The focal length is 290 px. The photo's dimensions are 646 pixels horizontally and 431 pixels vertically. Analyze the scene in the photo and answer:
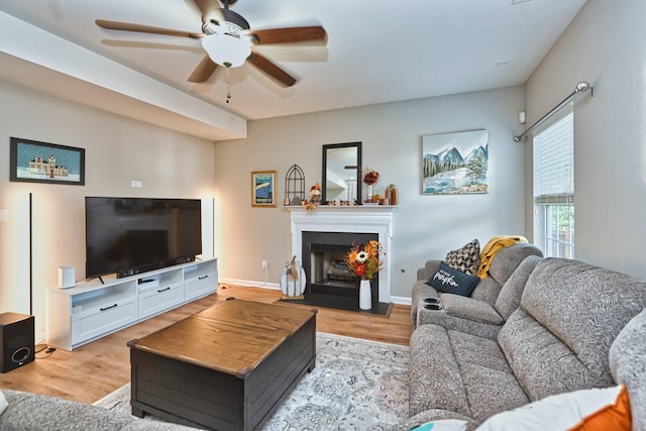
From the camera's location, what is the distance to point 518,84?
3.34m

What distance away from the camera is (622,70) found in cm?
166

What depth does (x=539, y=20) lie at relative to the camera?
2.23m

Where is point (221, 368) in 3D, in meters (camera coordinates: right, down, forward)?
(-0.53, 0.80, 1.51)

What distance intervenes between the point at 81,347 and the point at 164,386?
1.64m

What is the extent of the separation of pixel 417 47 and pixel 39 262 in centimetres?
412

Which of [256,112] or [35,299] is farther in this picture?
[256,112]

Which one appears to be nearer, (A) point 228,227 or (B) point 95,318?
(B) point 95,318

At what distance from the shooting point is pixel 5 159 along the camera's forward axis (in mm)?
2611

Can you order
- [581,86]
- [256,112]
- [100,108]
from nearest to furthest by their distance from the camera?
[581,86] < [100,108] < [256,112]

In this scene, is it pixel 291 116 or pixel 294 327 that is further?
pixel 291 116

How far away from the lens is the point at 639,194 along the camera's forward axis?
1537mm

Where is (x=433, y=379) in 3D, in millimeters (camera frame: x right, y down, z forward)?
(516, 764, 1357)

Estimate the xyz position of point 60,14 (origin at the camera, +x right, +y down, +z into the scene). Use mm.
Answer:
(-1920, -1467, 2123)

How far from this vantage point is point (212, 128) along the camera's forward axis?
13.6 ft

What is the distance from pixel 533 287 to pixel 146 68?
148 inches

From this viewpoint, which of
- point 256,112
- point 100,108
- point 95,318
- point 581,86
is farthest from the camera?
point 256,112

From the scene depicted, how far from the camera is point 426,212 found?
3.77 metres

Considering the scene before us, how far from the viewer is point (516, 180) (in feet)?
11.1

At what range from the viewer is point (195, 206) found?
4129mm

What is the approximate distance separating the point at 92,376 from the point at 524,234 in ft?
14.3

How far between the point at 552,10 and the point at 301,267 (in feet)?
12.1

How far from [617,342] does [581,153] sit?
1.74 metres
